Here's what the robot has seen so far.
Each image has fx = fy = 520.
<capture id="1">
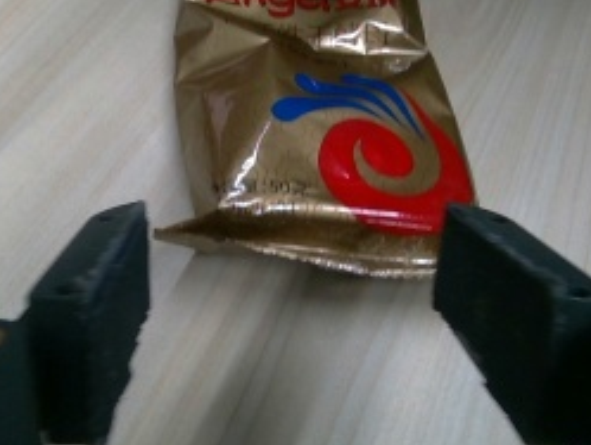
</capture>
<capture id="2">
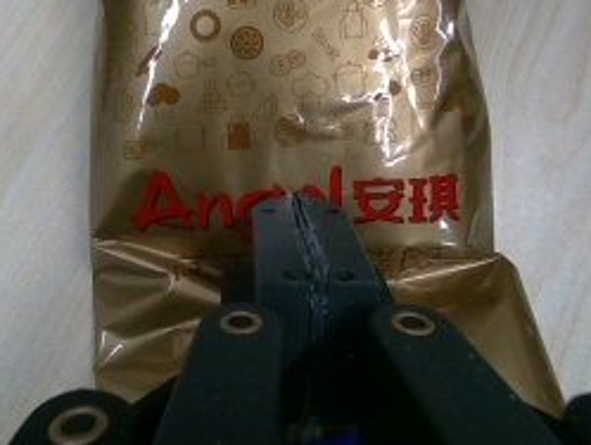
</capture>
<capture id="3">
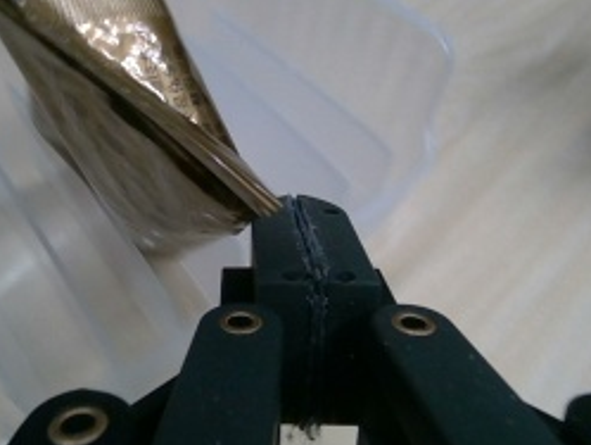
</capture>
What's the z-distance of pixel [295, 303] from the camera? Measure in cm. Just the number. 8.3
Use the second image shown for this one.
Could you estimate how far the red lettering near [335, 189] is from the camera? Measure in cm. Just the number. 9.3
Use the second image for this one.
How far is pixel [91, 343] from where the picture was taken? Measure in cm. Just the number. 10.2
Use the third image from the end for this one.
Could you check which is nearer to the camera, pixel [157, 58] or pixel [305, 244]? pixel [305, 244]
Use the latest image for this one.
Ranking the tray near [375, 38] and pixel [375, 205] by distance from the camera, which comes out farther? tray near [375, 38]
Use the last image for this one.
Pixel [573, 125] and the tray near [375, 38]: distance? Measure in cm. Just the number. 13.9
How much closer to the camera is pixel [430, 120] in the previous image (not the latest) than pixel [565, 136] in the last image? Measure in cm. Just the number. 23.4
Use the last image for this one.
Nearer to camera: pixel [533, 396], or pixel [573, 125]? pixel [533, 396]
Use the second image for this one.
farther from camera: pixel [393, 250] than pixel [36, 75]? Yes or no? No
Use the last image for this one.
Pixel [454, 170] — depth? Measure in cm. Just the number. 30.1
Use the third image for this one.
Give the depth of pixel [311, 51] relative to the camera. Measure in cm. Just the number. 35.3
